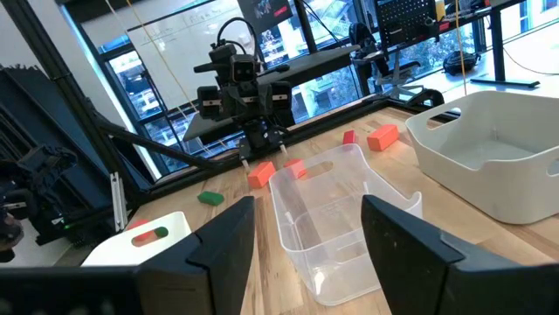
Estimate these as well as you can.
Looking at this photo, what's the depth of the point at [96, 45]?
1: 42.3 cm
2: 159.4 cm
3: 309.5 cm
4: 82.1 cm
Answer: 3: 309.5 cm
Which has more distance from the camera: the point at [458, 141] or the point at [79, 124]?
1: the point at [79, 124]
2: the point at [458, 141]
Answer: 1: the point at [79, 124]
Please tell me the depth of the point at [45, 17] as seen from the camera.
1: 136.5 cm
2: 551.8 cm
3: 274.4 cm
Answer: 3: 274.4 cm
